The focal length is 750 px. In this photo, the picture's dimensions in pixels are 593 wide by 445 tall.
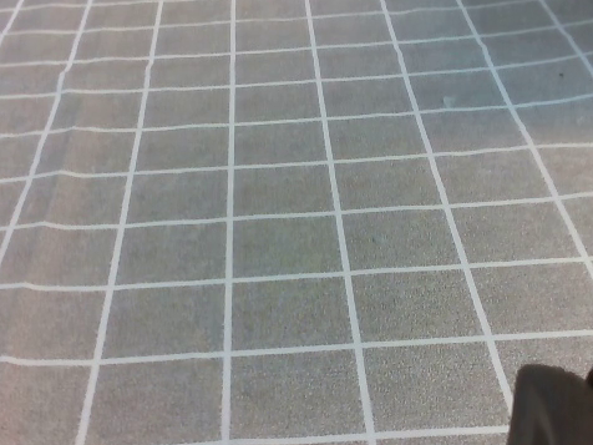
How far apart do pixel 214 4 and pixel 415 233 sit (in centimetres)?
25.9

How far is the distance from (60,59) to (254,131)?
150 mm

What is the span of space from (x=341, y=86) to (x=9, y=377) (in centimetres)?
23.8

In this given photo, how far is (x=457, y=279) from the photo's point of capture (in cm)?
30.5

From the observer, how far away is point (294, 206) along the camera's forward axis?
346mm

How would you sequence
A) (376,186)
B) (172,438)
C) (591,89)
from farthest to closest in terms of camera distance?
(591,89) > (376,186) > (172,438)

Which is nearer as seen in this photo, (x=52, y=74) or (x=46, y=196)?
(x=46, y=196)

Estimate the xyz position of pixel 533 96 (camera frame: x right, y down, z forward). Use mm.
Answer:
(125, -66, 407)

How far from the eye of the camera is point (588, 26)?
0.463 meters

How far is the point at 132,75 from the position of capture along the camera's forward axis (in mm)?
445

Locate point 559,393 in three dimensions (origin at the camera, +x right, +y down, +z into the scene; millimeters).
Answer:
(34, 22, 99)

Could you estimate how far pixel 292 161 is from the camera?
14.67 inches

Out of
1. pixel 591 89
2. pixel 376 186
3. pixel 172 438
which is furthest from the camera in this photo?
pixel 591 89

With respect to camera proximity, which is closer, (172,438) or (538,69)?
(172,438)

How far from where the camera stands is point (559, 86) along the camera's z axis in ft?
1.358

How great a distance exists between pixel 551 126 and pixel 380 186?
3.86 inches

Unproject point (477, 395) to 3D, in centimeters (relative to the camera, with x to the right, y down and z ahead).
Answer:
(6.3, 6.0, 26.0)

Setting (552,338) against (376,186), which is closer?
(552,338)

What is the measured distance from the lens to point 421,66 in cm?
43.7

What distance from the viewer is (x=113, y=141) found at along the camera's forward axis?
1.290 feet

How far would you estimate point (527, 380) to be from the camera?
0.105 m

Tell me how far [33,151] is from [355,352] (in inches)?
8.28

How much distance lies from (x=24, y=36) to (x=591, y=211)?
1.176ft
